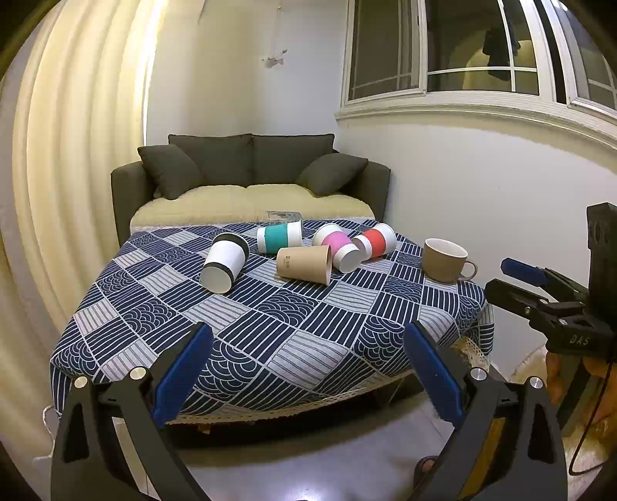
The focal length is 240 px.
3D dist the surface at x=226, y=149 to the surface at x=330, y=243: 1.16 m
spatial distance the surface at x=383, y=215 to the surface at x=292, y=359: 1.09 m
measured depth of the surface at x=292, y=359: 0.26 m
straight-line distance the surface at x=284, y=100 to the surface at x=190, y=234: 1.32 m
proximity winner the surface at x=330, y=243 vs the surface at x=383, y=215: The surface at x=330, y=243
